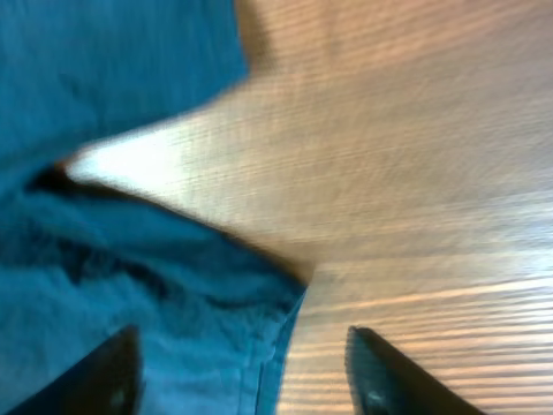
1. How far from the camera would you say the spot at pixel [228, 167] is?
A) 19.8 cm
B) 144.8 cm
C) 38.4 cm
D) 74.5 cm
A
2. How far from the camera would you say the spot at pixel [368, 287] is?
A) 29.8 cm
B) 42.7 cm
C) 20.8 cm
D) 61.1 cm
C
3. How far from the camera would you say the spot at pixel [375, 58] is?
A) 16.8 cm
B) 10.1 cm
A
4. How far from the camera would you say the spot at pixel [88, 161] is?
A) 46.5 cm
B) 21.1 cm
B
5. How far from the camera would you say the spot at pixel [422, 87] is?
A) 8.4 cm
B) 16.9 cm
B
